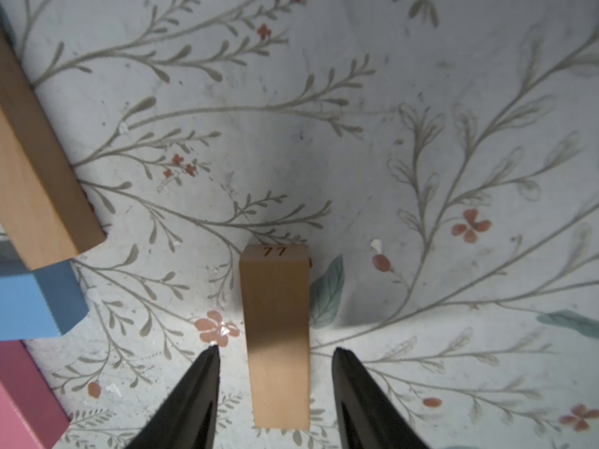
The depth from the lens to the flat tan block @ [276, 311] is 92 mm.
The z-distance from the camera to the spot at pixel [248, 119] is 86 mm.
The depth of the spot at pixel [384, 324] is 111 mm.
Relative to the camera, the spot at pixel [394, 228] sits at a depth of 98 mm.
